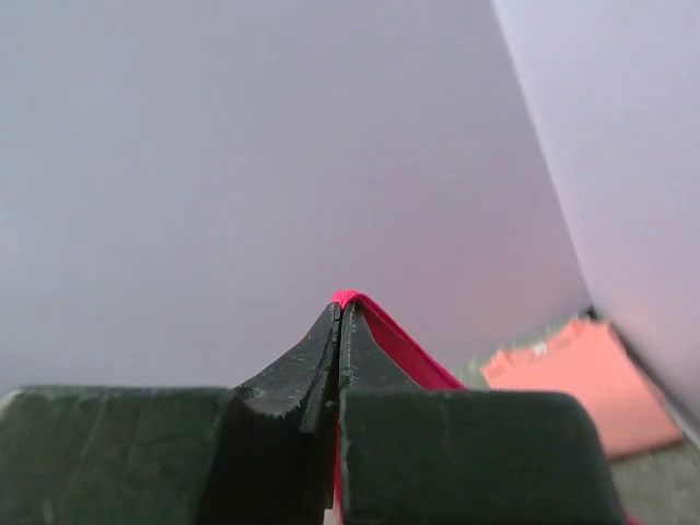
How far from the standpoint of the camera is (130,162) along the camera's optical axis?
0.64m

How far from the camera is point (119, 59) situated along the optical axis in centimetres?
56.6

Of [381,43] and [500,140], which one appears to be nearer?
[381,43]

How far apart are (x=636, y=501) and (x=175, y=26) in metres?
0.89

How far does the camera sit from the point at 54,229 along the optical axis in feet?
2.22

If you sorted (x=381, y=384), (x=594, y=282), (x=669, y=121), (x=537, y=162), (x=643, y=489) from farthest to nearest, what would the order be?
(x=594, y=282) > (x=537, y=162) > (x=643, y=489) > (x=669, y=121) > (x=381, y=384)

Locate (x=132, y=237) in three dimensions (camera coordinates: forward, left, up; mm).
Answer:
(698, 369, 36)

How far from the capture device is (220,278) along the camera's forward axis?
754 millimetres

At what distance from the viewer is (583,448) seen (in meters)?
0.03

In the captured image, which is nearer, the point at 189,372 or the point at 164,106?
the point at 164,106

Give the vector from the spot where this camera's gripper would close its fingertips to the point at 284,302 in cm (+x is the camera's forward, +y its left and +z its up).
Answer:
(64.4, 13.0, -5.9)

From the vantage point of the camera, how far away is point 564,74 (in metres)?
0.49

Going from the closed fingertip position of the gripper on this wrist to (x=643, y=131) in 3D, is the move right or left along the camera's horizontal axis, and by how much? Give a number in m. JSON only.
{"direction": "right", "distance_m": 0.277}

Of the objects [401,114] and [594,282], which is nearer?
[401,114]

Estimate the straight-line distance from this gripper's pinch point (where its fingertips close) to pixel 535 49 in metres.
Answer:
0.53

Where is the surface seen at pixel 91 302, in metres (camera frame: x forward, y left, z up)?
(0.750, 0.470, -0.074)

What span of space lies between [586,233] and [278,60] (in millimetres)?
542

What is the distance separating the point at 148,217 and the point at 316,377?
0.69 meters

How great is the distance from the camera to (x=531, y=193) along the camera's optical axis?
2.406 ft

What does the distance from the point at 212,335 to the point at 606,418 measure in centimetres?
68.4

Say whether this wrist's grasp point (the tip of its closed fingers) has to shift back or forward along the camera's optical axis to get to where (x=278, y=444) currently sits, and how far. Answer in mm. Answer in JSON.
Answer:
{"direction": "back", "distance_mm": 100}

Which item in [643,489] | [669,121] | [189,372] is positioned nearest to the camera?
[669,121]

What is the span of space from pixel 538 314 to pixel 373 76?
0.57 m

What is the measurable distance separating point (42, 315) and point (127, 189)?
0.31 m

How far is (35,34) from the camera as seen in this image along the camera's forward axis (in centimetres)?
53.9

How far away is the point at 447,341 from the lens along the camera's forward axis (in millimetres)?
885

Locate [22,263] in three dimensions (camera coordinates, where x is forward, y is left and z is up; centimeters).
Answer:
(70.1, 55.4, -0.5)
